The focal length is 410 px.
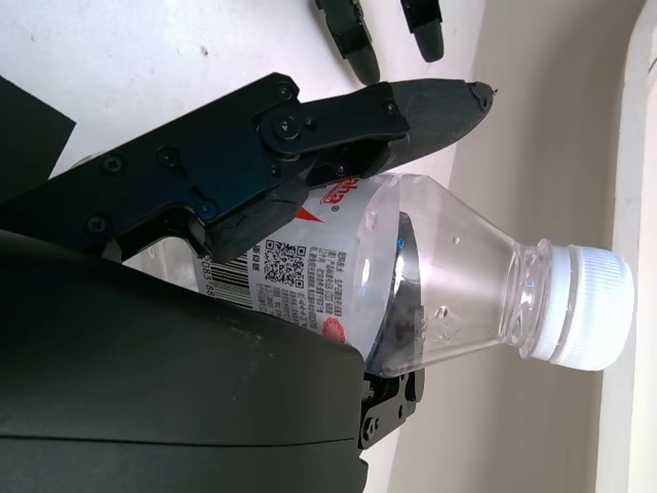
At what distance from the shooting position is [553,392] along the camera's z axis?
27.04 inches

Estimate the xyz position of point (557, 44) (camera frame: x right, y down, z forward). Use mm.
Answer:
(457, -420, 827)

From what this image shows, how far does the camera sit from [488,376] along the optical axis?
677 millimetres

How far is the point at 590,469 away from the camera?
0.687 metres

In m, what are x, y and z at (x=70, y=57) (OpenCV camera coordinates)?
(-0.115, -0.082, 0.172)

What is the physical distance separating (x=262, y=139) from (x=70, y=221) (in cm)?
3.7

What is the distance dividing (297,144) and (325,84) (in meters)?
0.288

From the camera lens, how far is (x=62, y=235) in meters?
0.066

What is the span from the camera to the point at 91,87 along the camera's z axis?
0.181 m

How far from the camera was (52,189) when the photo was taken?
0.219 ft

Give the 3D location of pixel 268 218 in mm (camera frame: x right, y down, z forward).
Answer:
(-14, -6, 85)

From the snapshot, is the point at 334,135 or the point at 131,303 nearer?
the point at 131,303

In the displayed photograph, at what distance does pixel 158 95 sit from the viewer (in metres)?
0.211

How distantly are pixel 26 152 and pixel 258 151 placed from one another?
0.454ft

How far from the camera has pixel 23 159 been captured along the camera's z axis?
0.529 feet

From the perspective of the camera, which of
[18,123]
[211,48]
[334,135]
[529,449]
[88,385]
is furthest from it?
[529,449]

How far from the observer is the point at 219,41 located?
0.794 feet

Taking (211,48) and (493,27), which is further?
(493,27)

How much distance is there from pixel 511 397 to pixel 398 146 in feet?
2.314

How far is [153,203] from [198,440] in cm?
4.0

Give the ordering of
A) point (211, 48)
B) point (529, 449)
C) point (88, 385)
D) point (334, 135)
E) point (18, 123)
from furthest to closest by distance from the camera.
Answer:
point (529, 449) → point (211, 48) → point (18, 123) → point (334, 135) → point (88, 385)

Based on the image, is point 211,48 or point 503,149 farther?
point 503,149

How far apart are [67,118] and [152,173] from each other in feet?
0.453
